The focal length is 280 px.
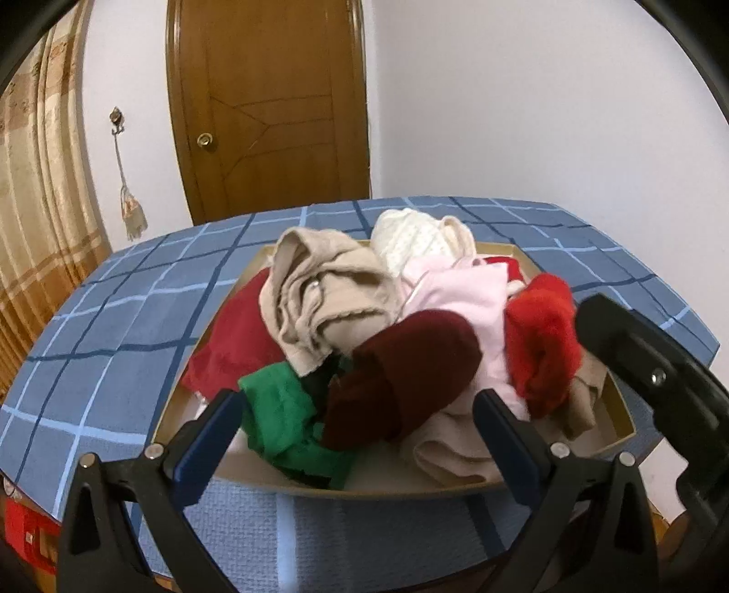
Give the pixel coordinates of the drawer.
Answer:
(624,413)

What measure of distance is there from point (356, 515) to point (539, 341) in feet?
0.431

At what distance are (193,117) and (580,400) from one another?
1418 mm

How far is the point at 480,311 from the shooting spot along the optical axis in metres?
0.141

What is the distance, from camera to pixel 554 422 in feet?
0.466

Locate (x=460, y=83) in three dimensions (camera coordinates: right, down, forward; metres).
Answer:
(0.369, -0.798, 0.681)

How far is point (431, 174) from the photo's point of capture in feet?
3.459

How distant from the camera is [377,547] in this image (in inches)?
4.11

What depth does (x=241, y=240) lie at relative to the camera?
42.4 cm

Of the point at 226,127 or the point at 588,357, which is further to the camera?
the point at 226,127

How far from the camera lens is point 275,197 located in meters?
1.248

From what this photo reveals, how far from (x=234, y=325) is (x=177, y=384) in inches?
2.42

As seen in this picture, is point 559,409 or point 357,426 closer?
point 357,426

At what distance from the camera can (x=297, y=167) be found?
1209 mm

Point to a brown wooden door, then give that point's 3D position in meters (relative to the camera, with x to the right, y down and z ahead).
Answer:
[269, 101], at (-0.387, -0.944, 0.945)

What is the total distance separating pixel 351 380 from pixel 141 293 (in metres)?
0.369

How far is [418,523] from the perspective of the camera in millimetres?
114

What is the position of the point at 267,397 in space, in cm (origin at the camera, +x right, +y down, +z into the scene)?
(-4.4, 4.2, 12.8)

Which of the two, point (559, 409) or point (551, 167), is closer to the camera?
point (559, 409)
